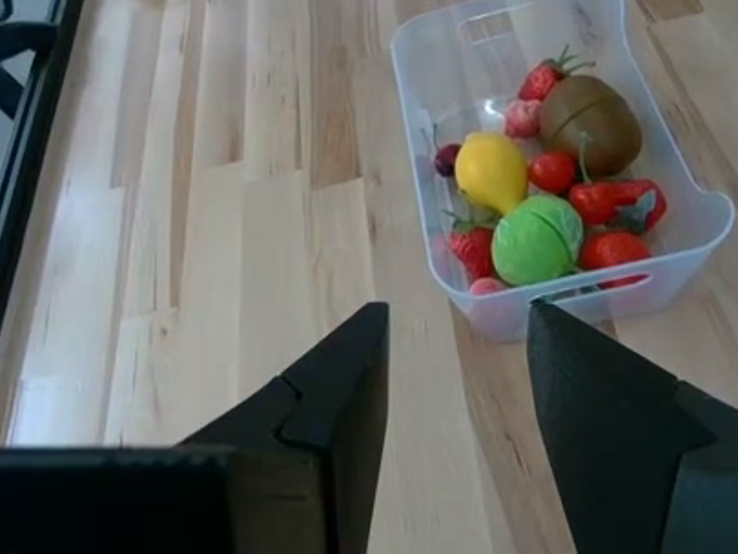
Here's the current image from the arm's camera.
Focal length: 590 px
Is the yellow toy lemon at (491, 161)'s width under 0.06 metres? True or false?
True.

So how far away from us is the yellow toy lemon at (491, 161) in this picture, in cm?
Approx. 34.4 centimetres.

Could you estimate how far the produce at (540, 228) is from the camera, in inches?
Approx. 11.9 inches.

